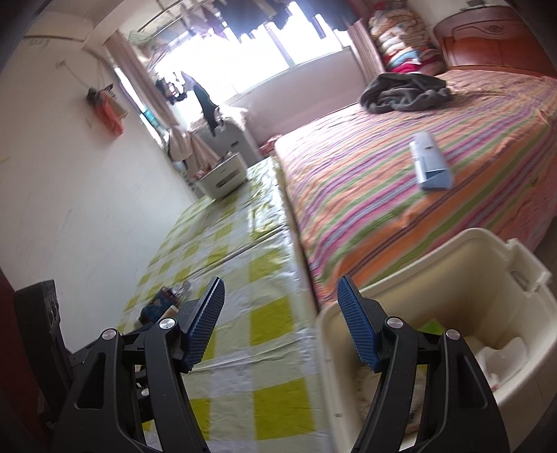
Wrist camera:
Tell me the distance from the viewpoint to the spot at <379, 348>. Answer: 66 millimetres.
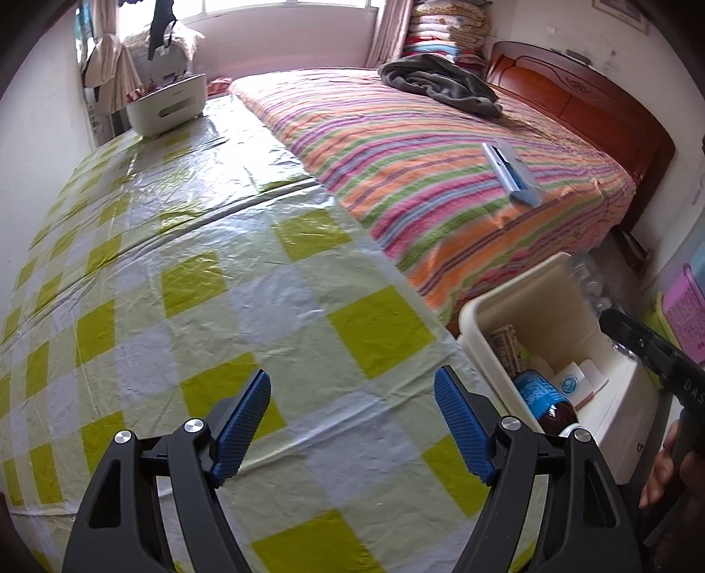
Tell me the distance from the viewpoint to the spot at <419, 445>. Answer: 139 millimetres.
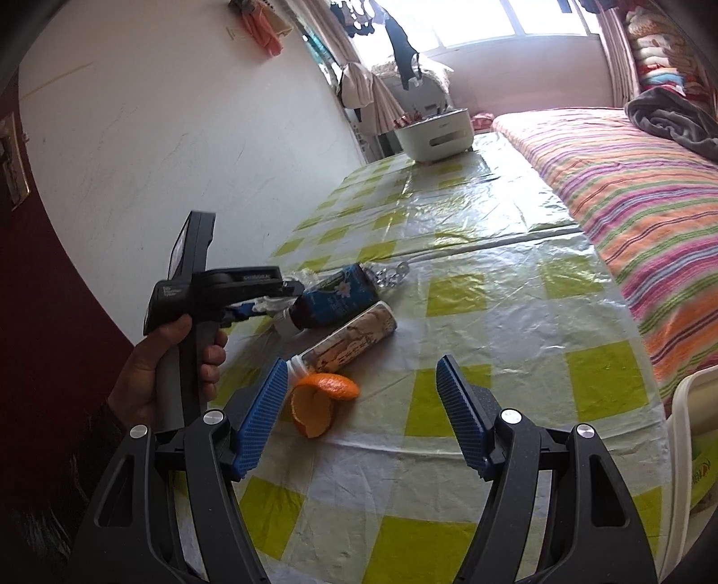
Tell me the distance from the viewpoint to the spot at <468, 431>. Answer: 79 millimetres.
